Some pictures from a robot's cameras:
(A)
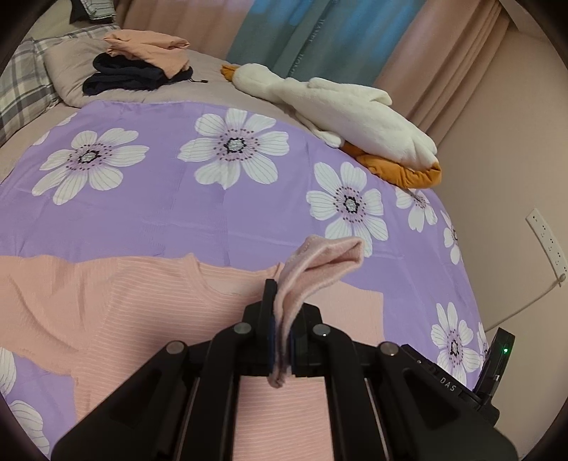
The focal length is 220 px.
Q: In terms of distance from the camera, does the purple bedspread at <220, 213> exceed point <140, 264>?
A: yes
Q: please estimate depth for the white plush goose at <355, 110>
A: The z-distance from the camera to the white plush goose at <355, 110> is 0.49 metres.
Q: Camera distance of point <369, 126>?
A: The distance between the lens and point <369, 126> is 0.51 metres.
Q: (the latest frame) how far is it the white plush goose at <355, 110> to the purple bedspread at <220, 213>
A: From the white plush goose at <355, 110> to the purple bedspread at <220, 213> it is 0.44 metres.
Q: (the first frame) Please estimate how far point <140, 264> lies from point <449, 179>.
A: Measured in 3D, the distance from point <140, 264> to point <449, 179> is 1.65 metres.
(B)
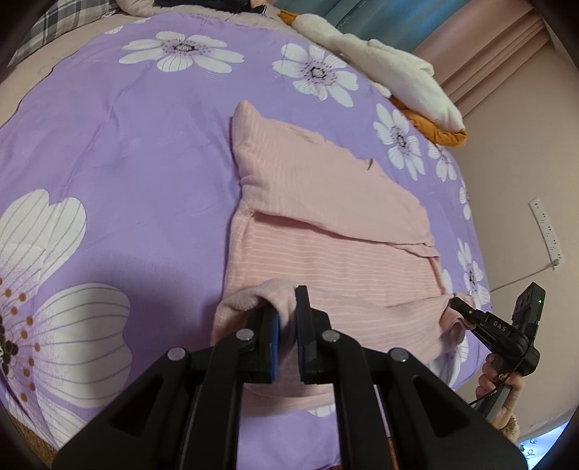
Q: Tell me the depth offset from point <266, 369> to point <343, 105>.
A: Along the viewing axis, point <343, 105> lies beyond point <266, 369> by 0.38 metres.
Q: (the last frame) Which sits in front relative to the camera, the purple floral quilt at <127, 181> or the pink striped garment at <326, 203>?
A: Of the two, the purple floral quilt at <127, 181> and the pink striped garment at <326, 203>, the one nearest the camera is the purple floral quilt.
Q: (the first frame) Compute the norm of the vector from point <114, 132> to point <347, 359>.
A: The actual distance between point <114, 132> and point <347, 359> is close to 0.57 metres.
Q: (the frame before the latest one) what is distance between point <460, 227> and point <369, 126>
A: Going straight from point <460, 227> to point <369, 126> covers 1.02 metres.
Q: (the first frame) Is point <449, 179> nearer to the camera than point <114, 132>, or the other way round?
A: Comparing point <114, 132> with point <449, 179>, the nearer to the camera is point <114, 132>.
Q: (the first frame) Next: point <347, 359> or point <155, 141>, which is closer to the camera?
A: Of point <347, 359> and point <155, 141>, the camera is closer to point <347, 359>.
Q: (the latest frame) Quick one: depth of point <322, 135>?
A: Point <322, 135> has a depth from the camera of 0.33 metres.
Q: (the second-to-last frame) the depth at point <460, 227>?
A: Looking through the camera, point <460, 227> is about 1.01 metres away.
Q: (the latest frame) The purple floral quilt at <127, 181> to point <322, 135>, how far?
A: The direct distance between the purple floral quilt at <127, 181> and point <322, 135> works out to 0.29 metres.
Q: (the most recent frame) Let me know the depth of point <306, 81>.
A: Point <306, 81> has a depth from the camera of 0.42 metres.
